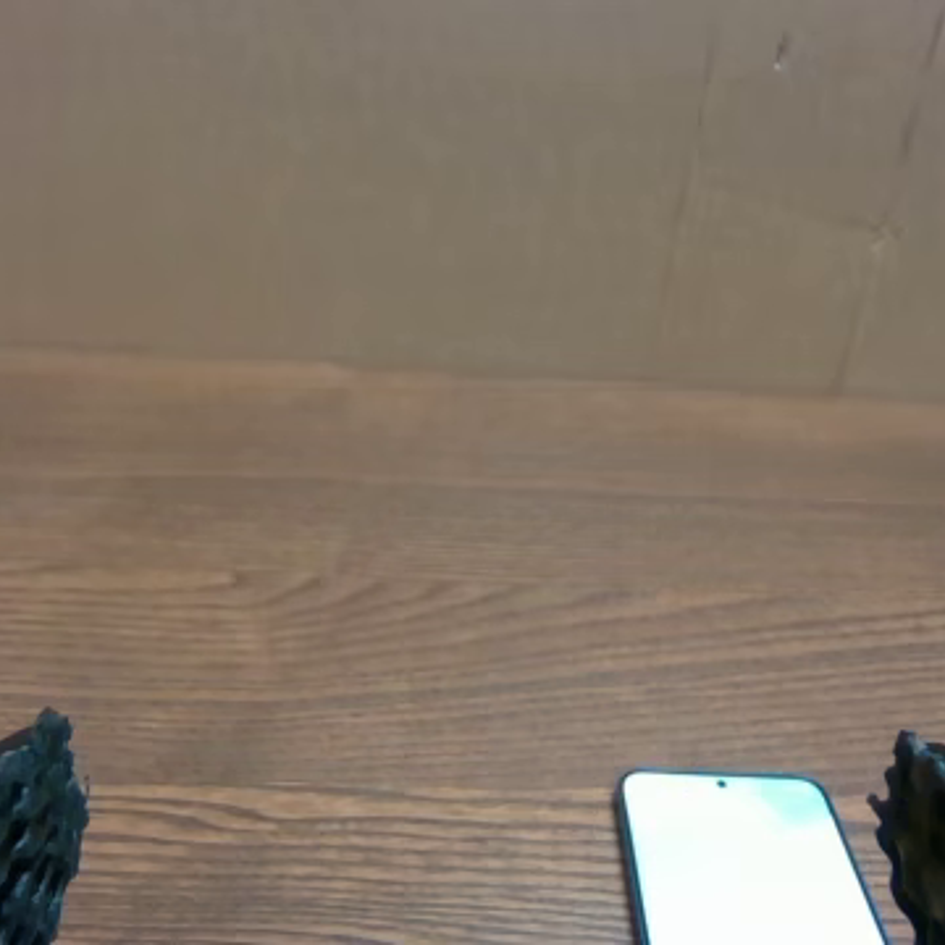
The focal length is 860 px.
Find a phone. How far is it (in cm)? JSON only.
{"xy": [741, 864], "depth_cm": 27.9}
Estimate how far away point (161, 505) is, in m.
0.442
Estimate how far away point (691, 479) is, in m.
0.513
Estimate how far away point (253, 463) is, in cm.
48.7
